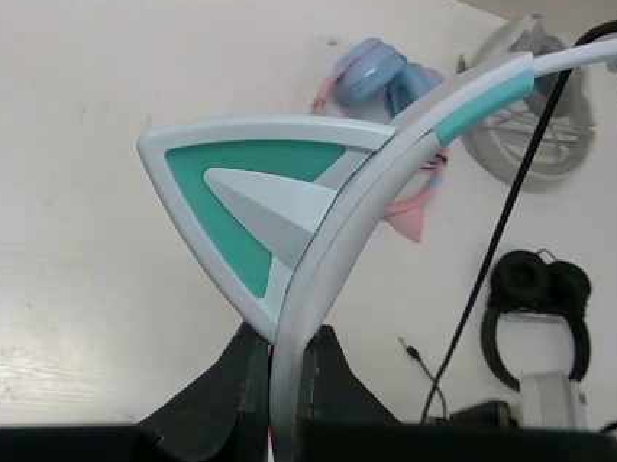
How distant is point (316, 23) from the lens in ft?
2.402

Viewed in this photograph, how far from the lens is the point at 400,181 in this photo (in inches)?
4.52

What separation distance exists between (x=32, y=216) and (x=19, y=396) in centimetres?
16.3

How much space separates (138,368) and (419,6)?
615 mm

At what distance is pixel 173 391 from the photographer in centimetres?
52.4

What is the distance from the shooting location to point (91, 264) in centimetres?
53.4

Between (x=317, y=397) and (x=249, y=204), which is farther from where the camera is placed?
(x=249, y=204)

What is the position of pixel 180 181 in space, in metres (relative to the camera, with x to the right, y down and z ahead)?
(-0.026, -0.010, 0.117)

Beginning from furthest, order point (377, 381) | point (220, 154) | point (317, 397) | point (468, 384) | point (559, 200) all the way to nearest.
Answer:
1. point (559, 200)
2. point (468, 384)
3. point (377, 381)
4. point (220, 154)
5. point (317, 397)

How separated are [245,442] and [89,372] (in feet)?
1.574

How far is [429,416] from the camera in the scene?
2.007 ft

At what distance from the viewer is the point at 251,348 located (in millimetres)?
118

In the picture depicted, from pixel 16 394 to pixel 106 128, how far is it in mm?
269

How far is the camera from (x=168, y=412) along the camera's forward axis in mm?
87

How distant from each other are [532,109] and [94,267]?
2.051 ft

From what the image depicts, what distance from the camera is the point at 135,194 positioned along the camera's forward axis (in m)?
0.571

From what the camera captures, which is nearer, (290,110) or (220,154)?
(220,154)

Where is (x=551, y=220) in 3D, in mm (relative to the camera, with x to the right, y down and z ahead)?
(335, -14, 782)

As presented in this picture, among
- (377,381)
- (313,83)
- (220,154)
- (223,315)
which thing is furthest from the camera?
(313,83)

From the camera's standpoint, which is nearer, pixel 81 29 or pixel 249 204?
pixel 249 204

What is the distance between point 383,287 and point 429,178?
0.504 feet

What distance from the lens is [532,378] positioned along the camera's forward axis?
29.1 cm

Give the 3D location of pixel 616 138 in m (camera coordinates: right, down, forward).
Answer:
(0.484, -0.145, 0.896)
